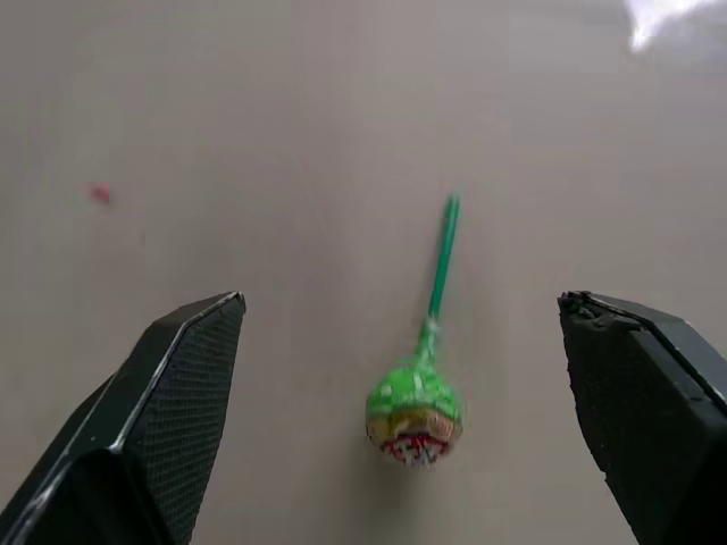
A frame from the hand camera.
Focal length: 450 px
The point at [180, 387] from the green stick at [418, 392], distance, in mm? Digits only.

66

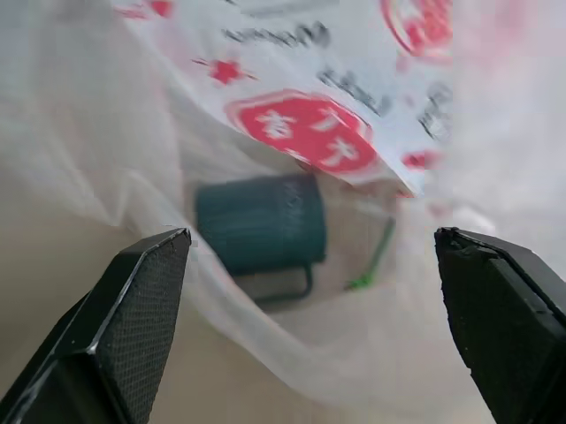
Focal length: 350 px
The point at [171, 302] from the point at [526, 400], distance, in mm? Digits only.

77

